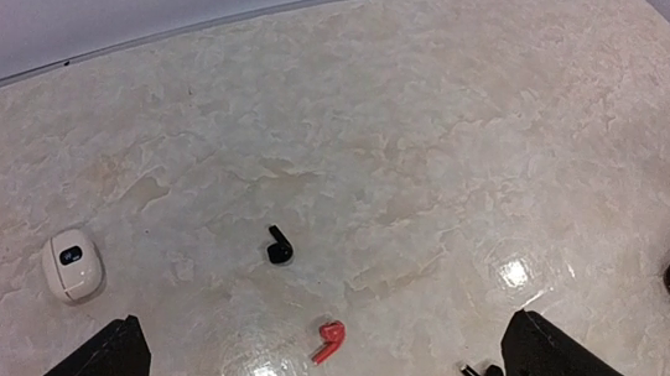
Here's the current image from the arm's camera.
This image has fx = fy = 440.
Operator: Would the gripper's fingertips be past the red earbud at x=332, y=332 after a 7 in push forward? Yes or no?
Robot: yes
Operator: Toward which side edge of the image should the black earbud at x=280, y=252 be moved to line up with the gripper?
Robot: right
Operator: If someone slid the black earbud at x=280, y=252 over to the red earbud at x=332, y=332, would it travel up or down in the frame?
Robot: down
